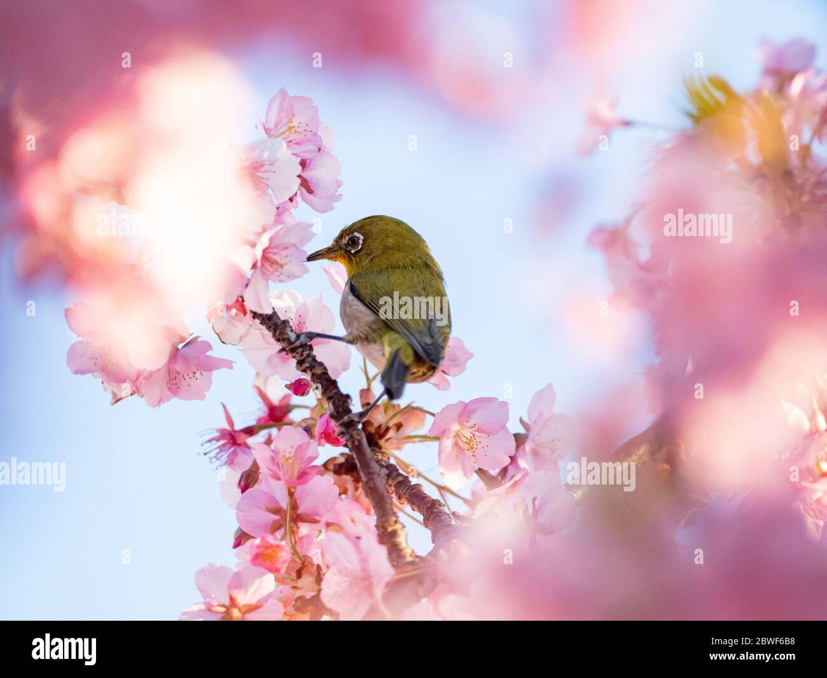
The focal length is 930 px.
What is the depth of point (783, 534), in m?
0.305
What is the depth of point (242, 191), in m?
0.273
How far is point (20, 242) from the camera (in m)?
0.355
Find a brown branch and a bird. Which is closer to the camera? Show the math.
Brown branch: at (350, 437), depth ~ 28.7 cm
Bird: at (389, 302), depth ~ 36.3 cm
Comparison: 28.7 < 36.3
Answer: brown branch
